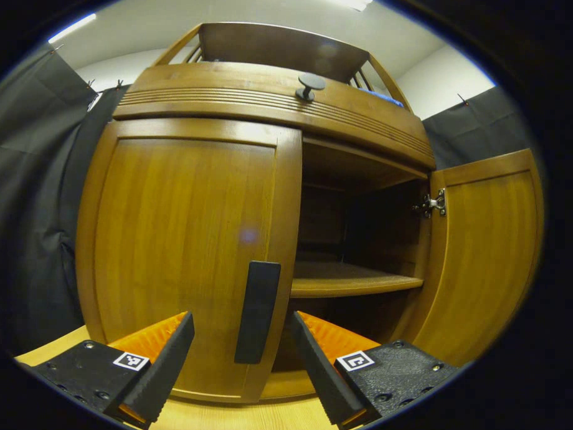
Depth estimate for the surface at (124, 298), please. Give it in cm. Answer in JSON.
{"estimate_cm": 16.2}
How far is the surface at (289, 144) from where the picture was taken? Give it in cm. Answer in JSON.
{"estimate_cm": 22.6}
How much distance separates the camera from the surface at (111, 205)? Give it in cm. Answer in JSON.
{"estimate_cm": 16.7}
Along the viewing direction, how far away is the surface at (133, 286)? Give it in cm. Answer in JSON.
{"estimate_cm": 16.9}
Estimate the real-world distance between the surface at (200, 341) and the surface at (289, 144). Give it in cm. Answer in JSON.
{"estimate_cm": 29.9}
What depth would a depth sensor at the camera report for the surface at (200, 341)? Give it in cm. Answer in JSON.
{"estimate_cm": 18.5}
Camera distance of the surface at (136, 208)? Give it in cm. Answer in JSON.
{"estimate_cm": 17.9}
